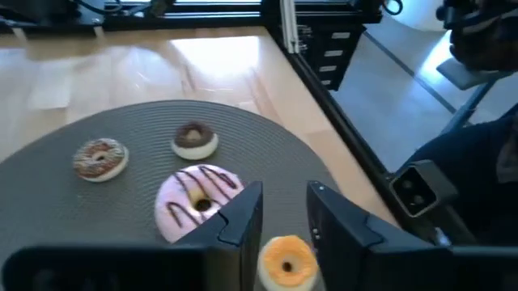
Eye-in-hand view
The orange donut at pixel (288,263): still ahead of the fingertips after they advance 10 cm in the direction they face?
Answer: No.
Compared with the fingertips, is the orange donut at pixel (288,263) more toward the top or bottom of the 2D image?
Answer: Bottom.
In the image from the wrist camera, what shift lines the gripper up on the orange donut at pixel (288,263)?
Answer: 1.0 cm to the right; 9.6 cm down.
